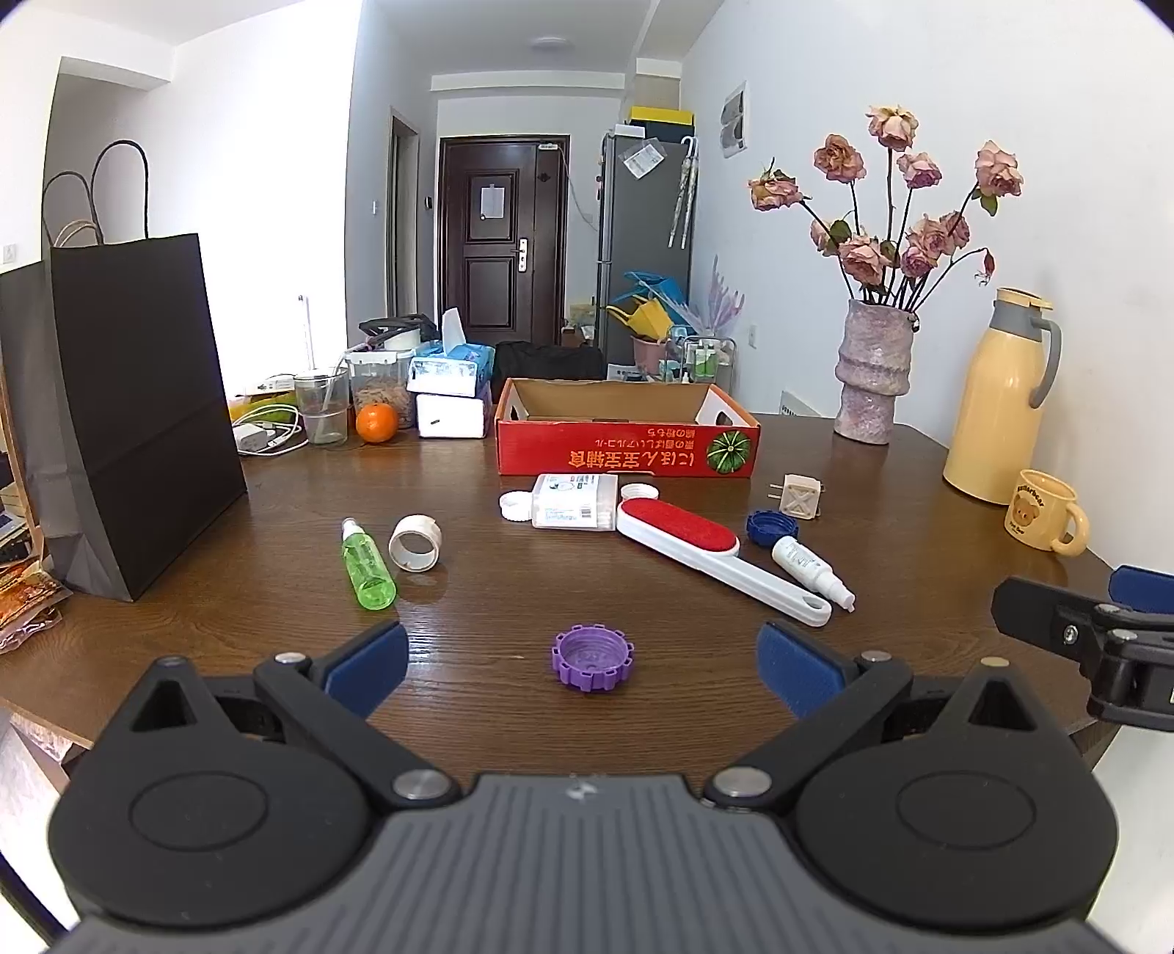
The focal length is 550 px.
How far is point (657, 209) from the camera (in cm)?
301.8
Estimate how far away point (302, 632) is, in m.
0.379
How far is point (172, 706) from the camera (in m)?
0.071
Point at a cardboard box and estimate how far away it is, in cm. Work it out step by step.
Pixel: (552, 425)
Endpoints: (495, 426), (759, 429)
Size in pixels = sqrt((759 - 495)**2 + (429 - 426)**2) = 264 px
True size ~ 32.5 cm
Distance from the camera = focal length * true size / size in pixels = 550 * 32.5 / 264 = 67.7 cm
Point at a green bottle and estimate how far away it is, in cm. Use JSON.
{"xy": [373, 584], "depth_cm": 40.8}
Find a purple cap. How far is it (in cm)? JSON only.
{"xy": [588, 657], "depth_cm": 36.9}
